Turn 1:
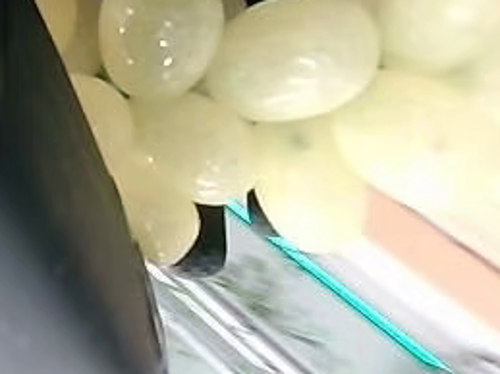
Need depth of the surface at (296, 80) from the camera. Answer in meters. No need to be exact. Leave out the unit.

0.09

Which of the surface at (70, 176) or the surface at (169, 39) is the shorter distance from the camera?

surface at (70, 176)

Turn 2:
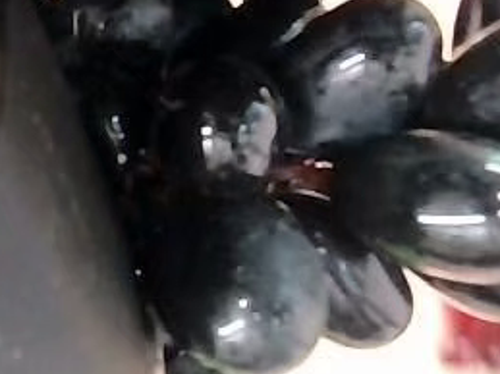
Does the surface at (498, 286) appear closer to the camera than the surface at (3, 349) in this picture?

no

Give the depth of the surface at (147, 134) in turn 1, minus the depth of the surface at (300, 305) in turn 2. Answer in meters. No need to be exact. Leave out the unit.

0.02

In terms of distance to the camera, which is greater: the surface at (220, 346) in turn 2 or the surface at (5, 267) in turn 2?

surface at (220, 346) in turn 2

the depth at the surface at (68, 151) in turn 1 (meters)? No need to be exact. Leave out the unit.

0.06

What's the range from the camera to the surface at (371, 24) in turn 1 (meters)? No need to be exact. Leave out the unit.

0.10

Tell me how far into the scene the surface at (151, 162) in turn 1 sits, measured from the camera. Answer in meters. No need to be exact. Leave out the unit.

0.10

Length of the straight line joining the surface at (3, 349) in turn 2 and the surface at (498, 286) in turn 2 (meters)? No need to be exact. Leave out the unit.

0.07

